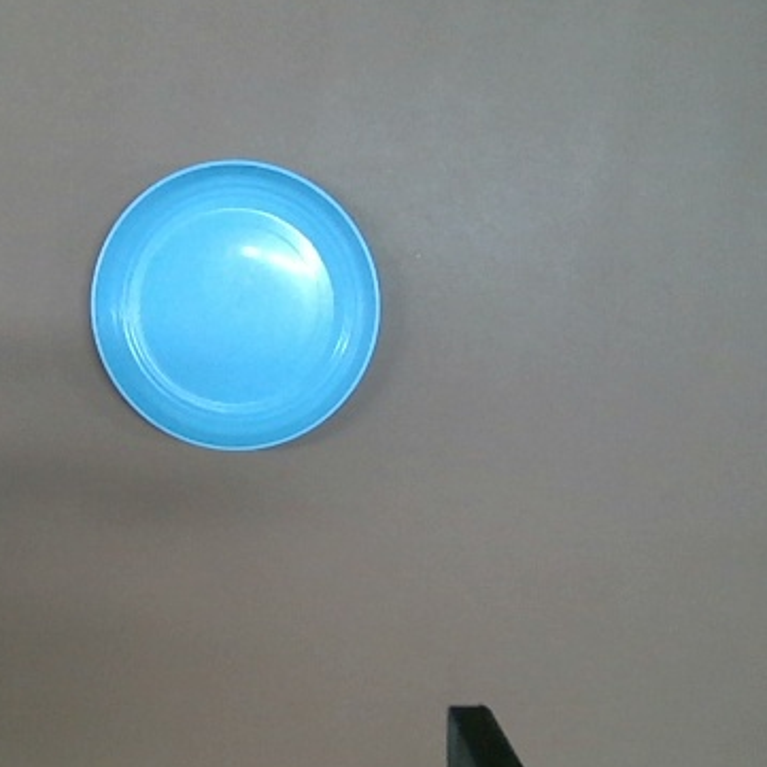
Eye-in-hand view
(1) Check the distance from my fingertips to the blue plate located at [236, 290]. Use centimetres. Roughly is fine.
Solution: 44 centimetres
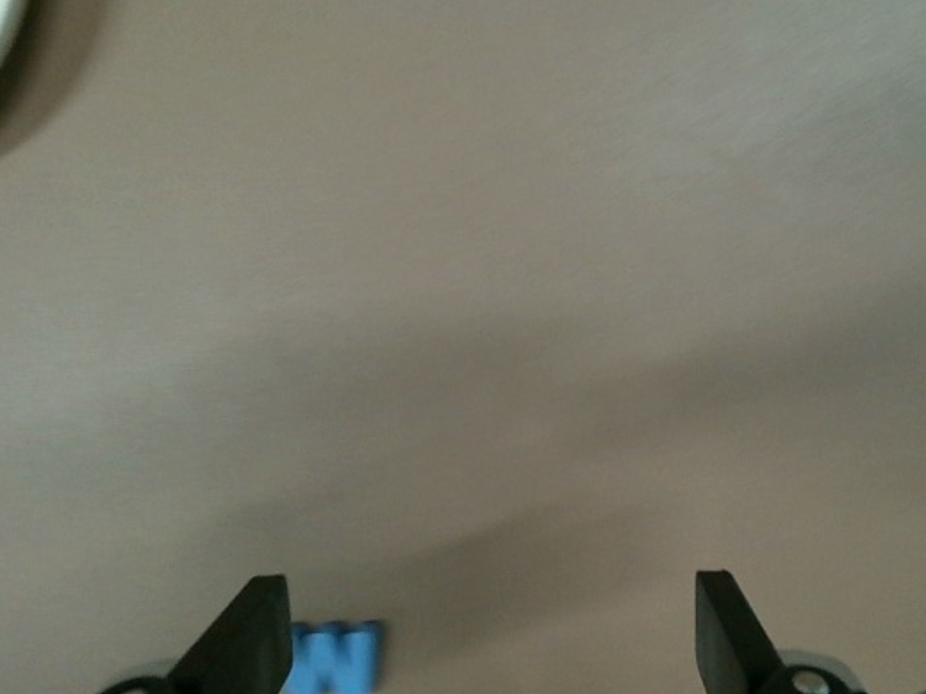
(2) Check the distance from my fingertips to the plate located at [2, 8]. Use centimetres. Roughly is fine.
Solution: 25 centimetres
